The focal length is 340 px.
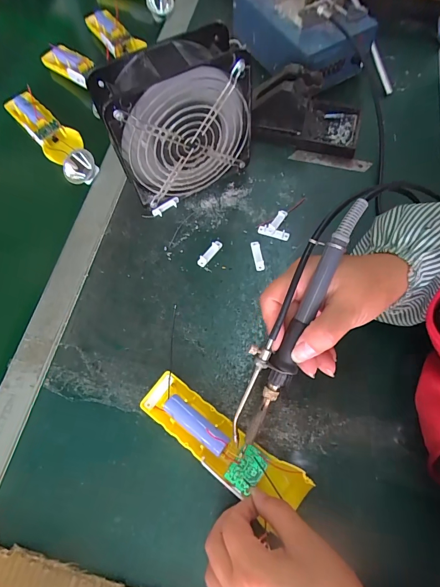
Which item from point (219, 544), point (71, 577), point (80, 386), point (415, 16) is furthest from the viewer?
point (415, 16)

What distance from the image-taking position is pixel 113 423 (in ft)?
1.066

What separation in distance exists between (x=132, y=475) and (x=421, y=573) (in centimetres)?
24.3

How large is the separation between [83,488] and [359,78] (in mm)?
613

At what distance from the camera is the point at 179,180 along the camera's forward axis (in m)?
0.398

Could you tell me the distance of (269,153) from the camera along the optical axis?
18.04 inches

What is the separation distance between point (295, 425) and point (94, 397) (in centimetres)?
19.8

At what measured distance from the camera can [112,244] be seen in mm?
408

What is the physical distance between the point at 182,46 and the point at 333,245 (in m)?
0.243

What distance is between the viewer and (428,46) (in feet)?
1.736

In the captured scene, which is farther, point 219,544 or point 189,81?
point 189,81

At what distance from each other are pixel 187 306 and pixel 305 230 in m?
0.164

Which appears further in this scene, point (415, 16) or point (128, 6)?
point (128, 6)

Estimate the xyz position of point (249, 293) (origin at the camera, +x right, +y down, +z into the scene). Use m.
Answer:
(0.032, 0.000, 0.371)

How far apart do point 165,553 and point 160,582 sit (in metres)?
0.020

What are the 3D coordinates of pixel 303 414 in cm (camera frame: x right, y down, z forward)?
(8.0, 11.5, 31.8)

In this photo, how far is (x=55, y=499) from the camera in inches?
11.95

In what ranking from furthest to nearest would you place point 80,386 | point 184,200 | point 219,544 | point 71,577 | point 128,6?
point 128,6
point 184,200
point 80,386
point 71,577
point 219,544

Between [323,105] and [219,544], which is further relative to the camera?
[323,105]

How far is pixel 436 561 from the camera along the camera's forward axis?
252mm

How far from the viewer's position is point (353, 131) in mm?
446

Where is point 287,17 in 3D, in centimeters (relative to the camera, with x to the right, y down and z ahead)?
(9.0, -36.9, 45.4)

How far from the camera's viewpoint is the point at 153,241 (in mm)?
406
